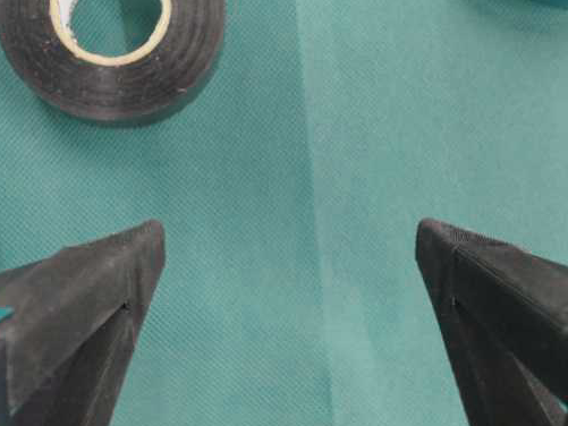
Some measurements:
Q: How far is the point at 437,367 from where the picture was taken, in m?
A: about 0.242 metres
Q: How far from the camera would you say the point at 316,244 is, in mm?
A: about 241 millimetres
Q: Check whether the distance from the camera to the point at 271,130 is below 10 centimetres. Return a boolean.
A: false
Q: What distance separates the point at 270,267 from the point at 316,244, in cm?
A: about 1.7 centimetres
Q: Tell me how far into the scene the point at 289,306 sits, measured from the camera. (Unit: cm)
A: about 23.8 centimetres
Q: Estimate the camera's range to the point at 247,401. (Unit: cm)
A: about 23.5 centimetres
